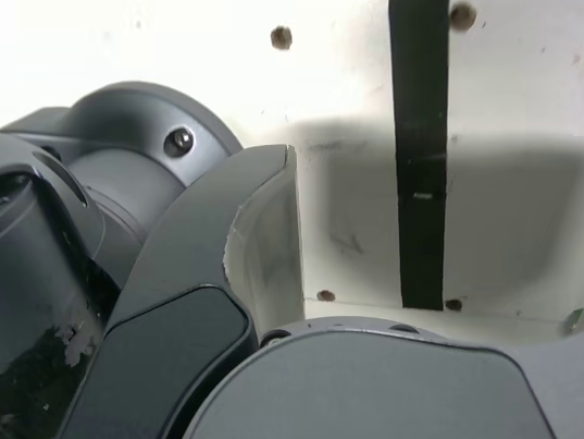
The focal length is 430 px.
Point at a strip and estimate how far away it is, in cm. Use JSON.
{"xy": [421, 146], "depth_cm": 17.0}
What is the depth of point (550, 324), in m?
0.200
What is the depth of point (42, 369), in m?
0.118
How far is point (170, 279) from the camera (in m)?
0.076
